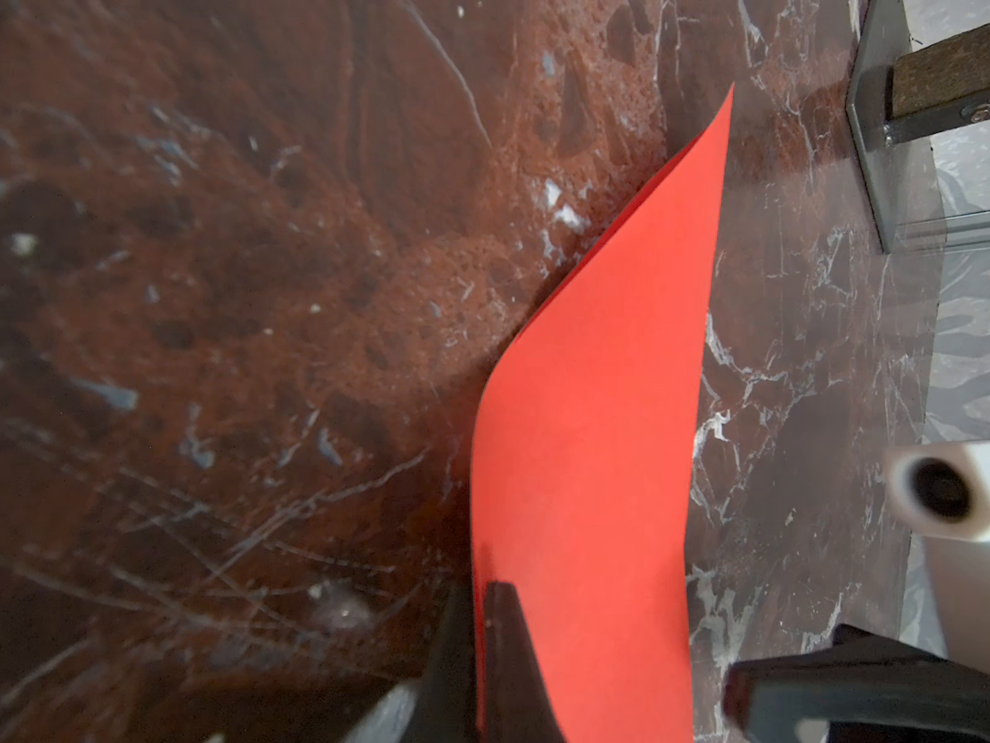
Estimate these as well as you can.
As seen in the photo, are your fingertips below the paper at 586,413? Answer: yes
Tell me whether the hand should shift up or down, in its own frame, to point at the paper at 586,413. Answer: up
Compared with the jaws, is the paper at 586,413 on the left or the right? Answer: right
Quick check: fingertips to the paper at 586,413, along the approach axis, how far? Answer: around 3.5 centimetres
